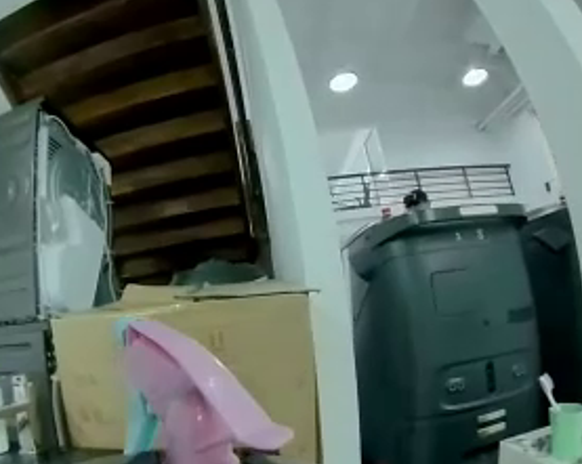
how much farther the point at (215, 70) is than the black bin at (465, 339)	0.82 m
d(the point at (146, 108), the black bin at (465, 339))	1.85 m
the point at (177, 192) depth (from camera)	2.13 m
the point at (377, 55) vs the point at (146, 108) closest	the point at (146, 108)
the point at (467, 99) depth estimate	5.96 m
